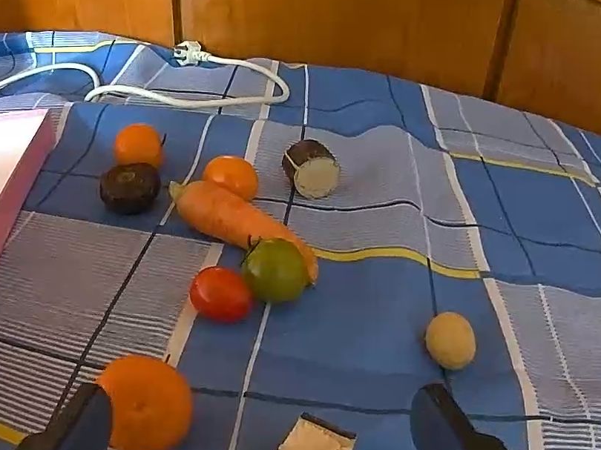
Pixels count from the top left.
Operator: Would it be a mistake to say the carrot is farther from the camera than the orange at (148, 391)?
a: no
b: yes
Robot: a: no
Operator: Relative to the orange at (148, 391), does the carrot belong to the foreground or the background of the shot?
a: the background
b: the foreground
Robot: a: the background
